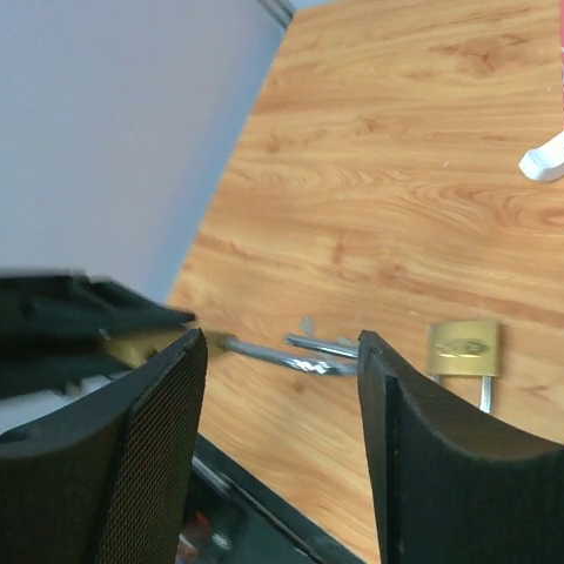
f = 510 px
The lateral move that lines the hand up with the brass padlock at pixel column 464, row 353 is 15.1 cm to the right.
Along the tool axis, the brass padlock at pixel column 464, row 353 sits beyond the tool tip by 16.3 cm.
